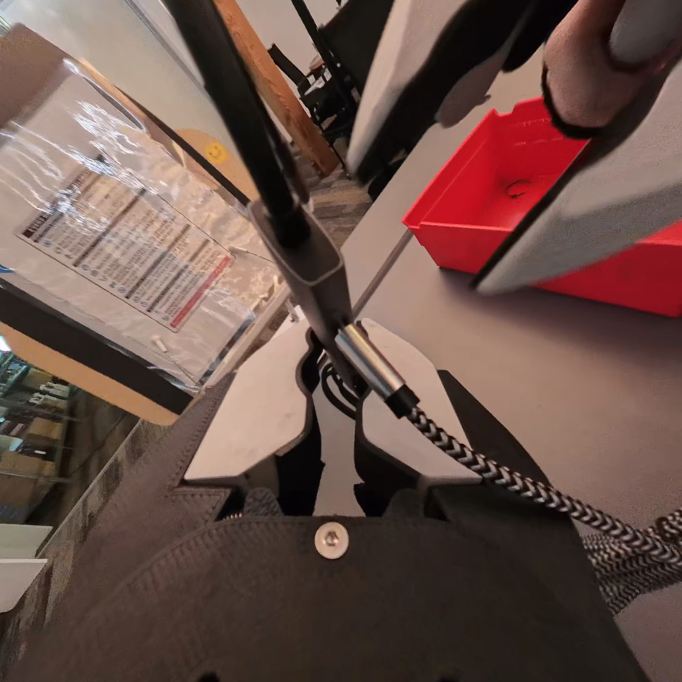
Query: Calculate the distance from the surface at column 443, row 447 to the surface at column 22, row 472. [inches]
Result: 149.3
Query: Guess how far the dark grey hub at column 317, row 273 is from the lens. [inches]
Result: 2.3
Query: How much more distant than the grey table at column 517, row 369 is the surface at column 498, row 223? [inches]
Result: 4.5
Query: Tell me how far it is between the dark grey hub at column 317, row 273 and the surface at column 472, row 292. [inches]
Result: 15.1
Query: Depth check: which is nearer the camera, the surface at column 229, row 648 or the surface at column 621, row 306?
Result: surface at column 229, row 648
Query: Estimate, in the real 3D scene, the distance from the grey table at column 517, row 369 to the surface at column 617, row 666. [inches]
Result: 12.1
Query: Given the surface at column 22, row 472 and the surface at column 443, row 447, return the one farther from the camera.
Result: surface at column 22, row 472
